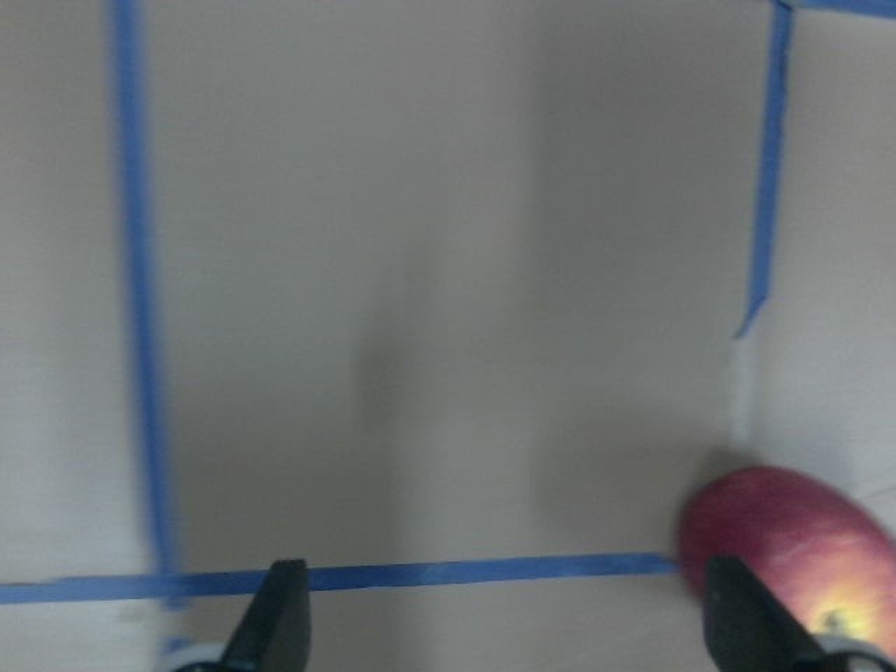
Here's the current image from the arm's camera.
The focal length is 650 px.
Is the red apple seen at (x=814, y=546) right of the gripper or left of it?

right

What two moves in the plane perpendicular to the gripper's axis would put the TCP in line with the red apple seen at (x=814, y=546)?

11.2 cm to the right, 2.1 cm down

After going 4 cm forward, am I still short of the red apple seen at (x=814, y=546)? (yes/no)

yes

